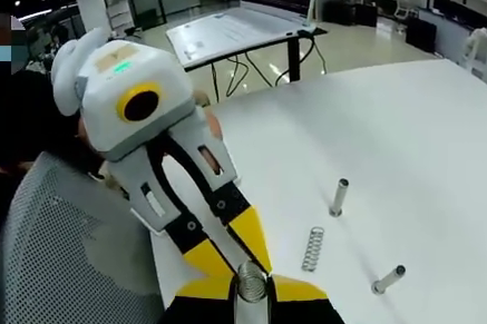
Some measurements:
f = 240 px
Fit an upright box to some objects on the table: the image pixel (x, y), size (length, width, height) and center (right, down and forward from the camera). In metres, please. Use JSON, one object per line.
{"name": "metal pin", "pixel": [335, 209], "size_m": [0.014, 0.013, 0.057], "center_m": [0.111, 0.043, 0.258]}

